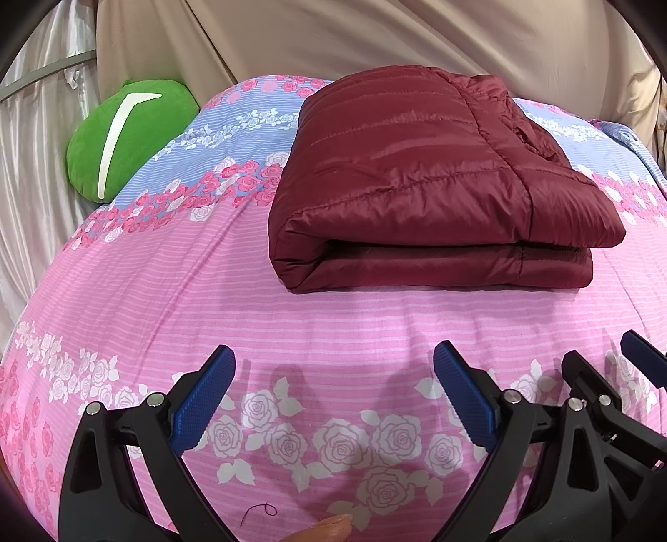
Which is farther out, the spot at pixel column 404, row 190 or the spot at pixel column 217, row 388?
The spot at pixel column 404, row 190.
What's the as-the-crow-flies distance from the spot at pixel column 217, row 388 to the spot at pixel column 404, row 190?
12.2 centimeters.
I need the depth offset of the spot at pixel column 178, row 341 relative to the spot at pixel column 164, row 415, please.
7.8 centimeters.
